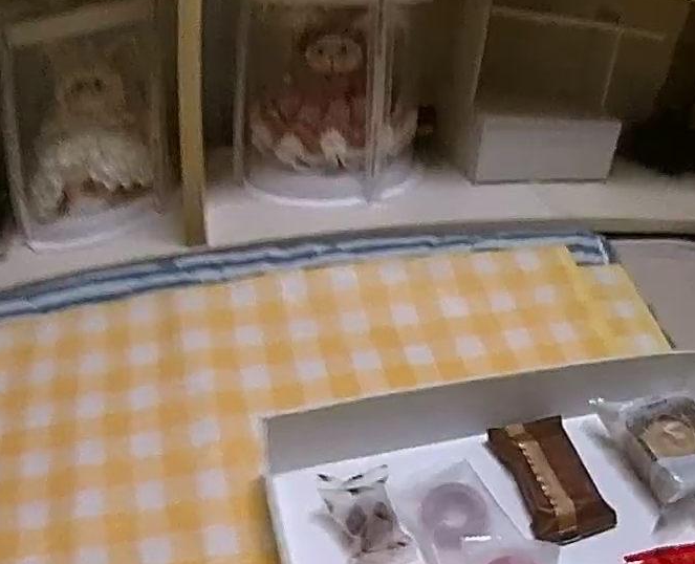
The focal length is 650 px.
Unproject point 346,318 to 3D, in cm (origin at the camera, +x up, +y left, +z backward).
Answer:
(-2.6, 0.1, -49.8)

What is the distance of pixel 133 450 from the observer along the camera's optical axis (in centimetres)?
39.9

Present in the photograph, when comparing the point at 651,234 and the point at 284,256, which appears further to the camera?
the point at 651,234

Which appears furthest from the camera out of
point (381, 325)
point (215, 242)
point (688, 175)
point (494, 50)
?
point (688, 175)

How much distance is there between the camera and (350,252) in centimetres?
56.2

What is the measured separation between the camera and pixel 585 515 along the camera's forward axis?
369mm

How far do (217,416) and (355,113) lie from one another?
12.62 inches

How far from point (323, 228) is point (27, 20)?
327mm

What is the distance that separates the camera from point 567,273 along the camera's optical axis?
21.81 inches

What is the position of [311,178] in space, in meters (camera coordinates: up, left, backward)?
(0.098, 0.036, -0.634)

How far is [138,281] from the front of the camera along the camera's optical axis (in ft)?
1.708

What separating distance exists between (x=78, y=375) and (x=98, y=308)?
66mm

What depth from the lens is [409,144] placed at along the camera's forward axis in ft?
2.188

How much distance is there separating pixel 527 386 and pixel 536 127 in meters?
0.353

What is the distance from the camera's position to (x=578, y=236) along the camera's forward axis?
0.612 m

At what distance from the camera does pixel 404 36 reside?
1.923 ft

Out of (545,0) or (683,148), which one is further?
(683,148)

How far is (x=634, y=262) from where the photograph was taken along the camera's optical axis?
630 millimetres

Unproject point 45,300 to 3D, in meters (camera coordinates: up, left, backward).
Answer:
(-0.002, 0.242, -0.502)

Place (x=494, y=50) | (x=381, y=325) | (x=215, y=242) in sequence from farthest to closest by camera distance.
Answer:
(x=494, y=50) > (x=215, y=242) > (x=381, y=325)

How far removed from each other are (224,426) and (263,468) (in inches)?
1.65

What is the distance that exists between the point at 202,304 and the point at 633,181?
1.712 ft

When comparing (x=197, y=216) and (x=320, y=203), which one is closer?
(x=197, y=216)
